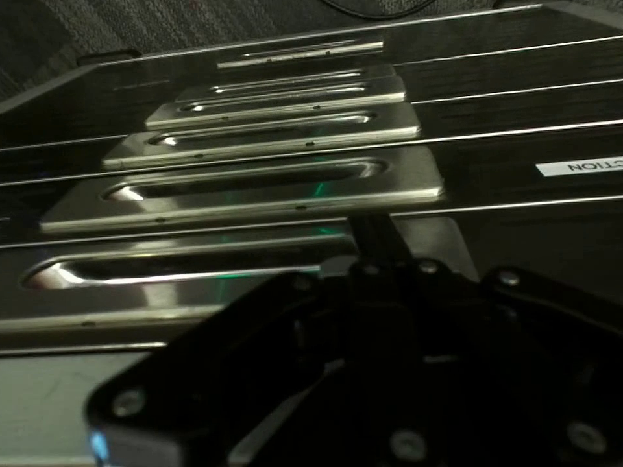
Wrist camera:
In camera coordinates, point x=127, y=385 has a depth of 8.4 centimetres.
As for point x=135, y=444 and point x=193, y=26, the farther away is point x=193, y=26.
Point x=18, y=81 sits 101.2 centimetres from the camera.
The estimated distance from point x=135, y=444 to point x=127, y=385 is 1.3 centimetres.
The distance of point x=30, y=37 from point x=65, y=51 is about 7.4 centimetres.
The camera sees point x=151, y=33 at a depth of 94.0 centimetres.
